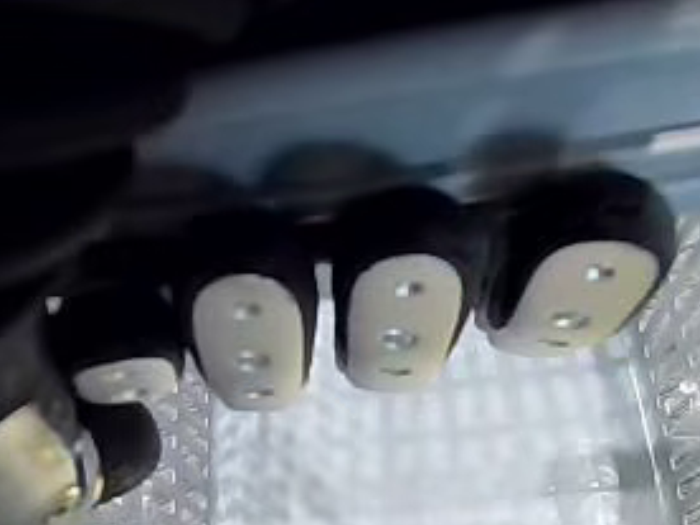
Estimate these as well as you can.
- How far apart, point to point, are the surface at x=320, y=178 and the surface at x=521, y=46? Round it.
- 2 cm
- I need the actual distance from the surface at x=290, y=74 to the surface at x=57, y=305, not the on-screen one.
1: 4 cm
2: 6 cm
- 1
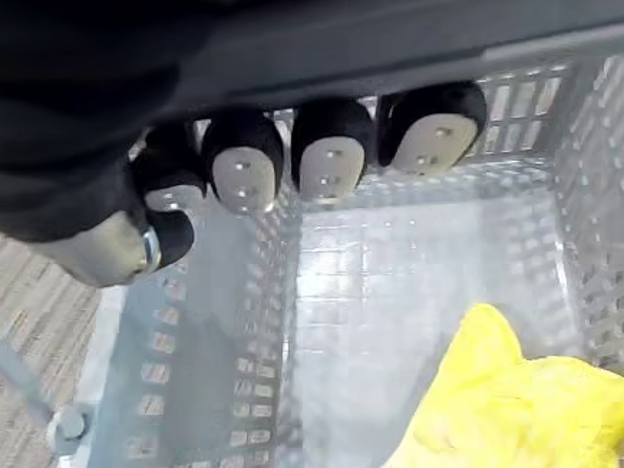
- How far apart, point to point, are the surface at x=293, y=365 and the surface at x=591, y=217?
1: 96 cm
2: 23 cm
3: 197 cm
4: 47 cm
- 2
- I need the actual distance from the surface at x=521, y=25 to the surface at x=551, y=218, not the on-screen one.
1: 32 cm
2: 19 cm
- 1
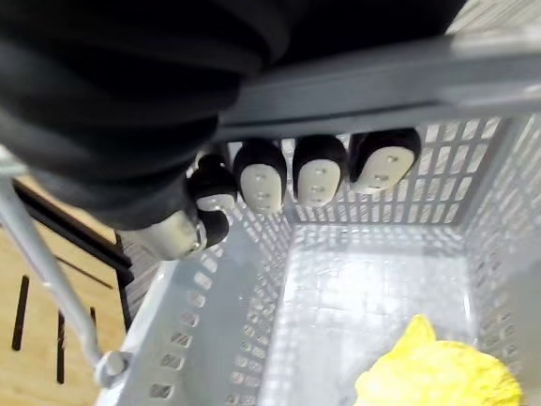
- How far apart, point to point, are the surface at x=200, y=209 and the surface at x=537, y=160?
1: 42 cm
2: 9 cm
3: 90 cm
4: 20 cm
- 4
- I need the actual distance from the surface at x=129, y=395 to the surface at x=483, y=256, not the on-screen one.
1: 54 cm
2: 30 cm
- 2
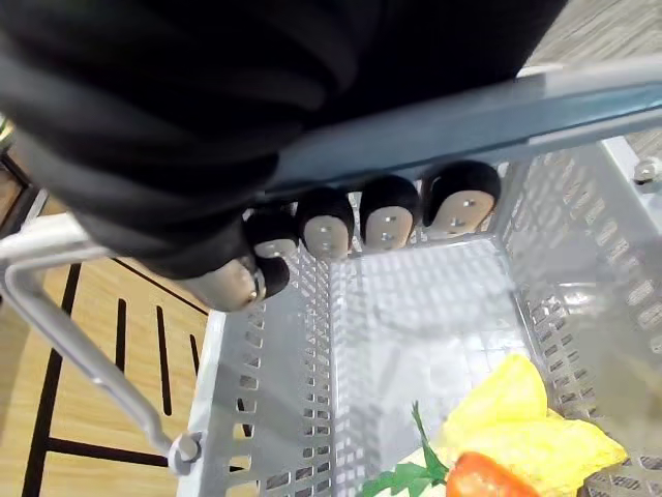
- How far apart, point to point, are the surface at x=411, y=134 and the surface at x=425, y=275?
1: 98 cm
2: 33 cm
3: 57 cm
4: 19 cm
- 2
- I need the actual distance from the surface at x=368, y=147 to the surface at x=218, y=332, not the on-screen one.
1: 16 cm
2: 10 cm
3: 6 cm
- 1
